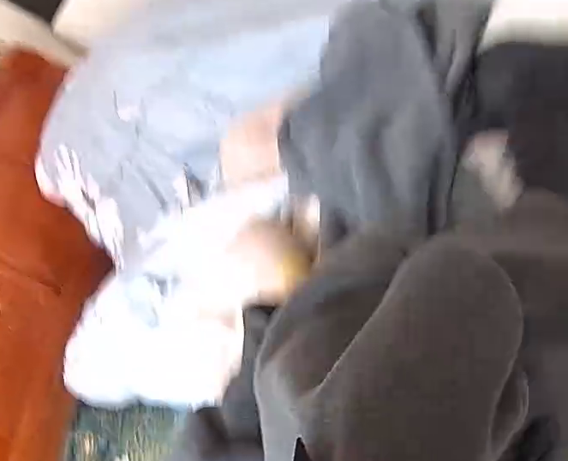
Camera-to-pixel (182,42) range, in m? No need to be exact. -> 0.82 m
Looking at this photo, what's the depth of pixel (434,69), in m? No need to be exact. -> 0.33 m
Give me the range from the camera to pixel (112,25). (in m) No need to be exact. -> 1.65 m
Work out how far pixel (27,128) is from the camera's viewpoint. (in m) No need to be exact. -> 1.31 m
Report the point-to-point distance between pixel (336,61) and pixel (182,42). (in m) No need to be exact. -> 0.51 m
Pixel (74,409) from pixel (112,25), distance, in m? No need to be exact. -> 1.25 m
